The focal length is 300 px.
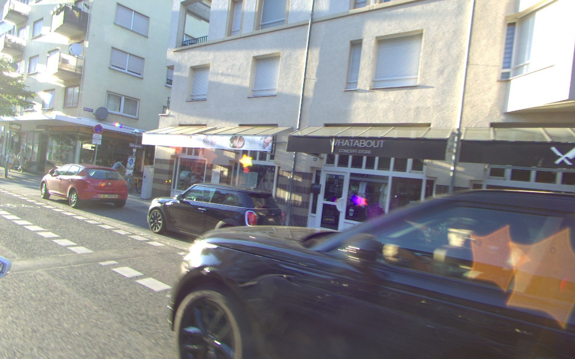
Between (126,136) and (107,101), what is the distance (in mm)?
2613

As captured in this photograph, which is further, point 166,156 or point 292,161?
point 166,156

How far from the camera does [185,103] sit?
14.5m

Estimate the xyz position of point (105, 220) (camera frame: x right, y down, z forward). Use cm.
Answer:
(-525, 90, 845)

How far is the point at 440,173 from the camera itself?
8.38m

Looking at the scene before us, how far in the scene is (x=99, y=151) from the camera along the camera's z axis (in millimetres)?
25949

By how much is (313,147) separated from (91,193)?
24.3ft

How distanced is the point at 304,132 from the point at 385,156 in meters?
3.68

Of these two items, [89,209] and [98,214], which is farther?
[89,209]

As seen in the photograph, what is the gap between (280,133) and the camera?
33.7 feet

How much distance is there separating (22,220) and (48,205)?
3.30 meters

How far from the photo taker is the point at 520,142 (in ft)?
21.0

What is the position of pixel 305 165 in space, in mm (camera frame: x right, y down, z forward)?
(621, -753, 10660)

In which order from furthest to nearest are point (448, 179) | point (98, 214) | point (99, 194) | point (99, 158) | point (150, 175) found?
1. point (99, 158)
2. point (150, 175)
3. point (99, 194)
4. point (98, 214)
5. point (448, 179)

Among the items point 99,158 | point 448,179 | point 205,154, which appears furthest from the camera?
point 99,158

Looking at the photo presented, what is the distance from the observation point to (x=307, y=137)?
9.15 m

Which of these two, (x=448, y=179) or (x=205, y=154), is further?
(x=205, y=154)

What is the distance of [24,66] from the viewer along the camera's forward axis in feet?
86.7

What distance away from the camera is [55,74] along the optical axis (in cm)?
2036

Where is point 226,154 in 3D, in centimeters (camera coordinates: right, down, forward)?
(-270, -136, 1279)

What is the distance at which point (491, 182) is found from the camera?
792 centimetres

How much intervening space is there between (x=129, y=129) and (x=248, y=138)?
16.2m

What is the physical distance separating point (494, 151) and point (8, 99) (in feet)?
81.0
